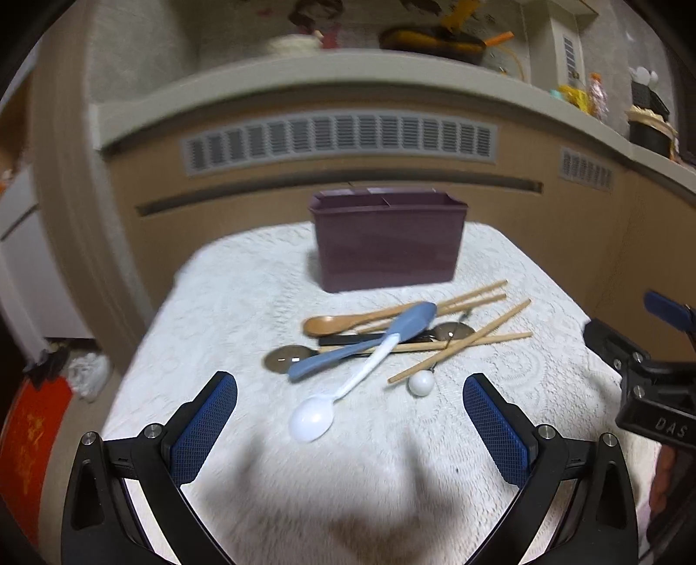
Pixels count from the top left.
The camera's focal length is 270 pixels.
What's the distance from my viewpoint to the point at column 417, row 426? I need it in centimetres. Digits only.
18.4
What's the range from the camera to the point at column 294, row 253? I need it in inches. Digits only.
16.4
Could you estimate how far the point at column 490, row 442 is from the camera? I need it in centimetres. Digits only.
7.5
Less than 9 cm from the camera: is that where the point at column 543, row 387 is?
no
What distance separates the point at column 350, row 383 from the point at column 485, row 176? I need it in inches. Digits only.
18.7
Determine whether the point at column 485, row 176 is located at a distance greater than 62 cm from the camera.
no
